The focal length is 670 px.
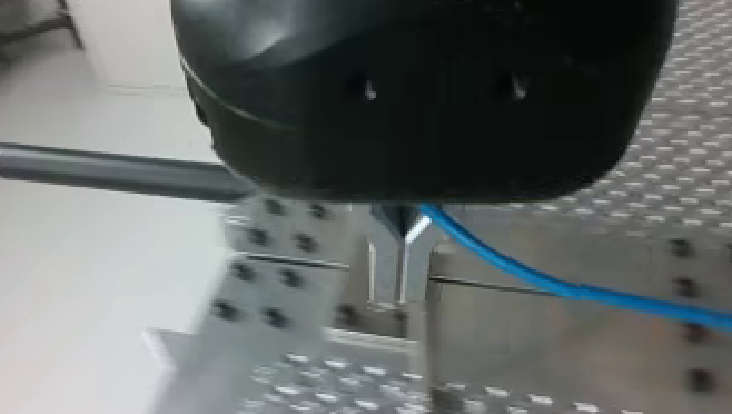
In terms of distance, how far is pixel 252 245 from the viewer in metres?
0.415

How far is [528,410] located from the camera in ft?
1.034

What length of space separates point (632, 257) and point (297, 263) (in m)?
0.192

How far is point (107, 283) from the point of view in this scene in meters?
1.350

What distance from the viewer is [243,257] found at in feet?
1.342

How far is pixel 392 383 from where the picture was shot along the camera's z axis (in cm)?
33.2

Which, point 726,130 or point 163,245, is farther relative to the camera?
point 163,245

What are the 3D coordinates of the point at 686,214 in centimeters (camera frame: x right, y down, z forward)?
(18.9, 0.5, 40.8)

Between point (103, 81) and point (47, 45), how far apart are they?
0.404 meters

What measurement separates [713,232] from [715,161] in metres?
0.070

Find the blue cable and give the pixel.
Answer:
[624, 297]

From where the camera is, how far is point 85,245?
143.7cm

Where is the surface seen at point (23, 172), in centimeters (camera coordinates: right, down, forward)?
(-27.8, -2.8, 54.7)

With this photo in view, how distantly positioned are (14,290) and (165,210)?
346 millimetres

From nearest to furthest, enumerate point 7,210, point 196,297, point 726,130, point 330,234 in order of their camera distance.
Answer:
point 330,234, point 726,130, point 196,297, point 7,210

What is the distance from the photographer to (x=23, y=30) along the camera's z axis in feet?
6.534

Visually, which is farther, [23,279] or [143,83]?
[143,83]

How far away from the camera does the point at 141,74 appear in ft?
5.985
